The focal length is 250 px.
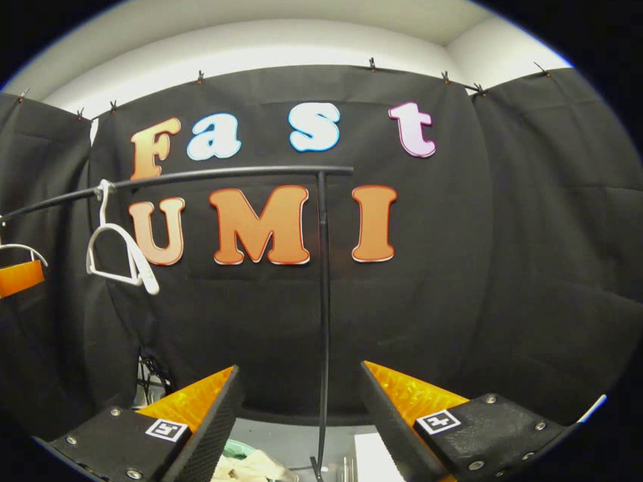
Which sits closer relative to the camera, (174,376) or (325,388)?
(325,388)

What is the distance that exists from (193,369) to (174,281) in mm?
580

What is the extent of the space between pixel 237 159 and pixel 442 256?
0.961 meters

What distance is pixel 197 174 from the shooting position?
0.371 m

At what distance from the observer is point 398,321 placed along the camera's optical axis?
96.2cm

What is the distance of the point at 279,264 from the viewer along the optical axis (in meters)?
0.919

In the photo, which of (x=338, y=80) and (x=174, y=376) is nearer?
(x=338, y=80)

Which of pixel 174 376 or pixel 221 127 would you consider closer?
pixel 221 127

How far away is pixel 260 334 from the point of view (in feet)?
3.125

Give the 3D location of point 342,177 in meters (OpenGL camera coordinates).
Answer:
(0.085, 0.273, -0.891)

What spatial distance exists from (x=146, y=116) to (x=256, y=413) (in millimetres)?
1964

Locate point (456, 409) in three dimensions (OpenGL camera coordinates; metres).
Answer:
(0.065, -0.083, -0.069)

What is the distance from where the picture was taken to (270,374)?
977mm

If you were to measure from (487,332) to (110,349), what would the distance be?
79.04 inches

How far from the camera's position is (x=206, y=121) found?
85.3 centimetres

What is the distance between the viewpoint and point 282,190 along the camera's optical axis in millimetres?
877

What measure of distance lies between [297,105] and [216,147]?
39.4 centimetres

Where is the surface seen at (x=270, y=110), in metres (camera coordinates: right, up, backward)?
(-0.193, 0.629, -0.859)

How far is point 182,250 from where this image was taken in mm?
895

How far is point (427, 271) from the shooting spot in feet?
3.086

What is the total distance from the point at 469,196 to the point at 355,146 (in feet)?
1.835
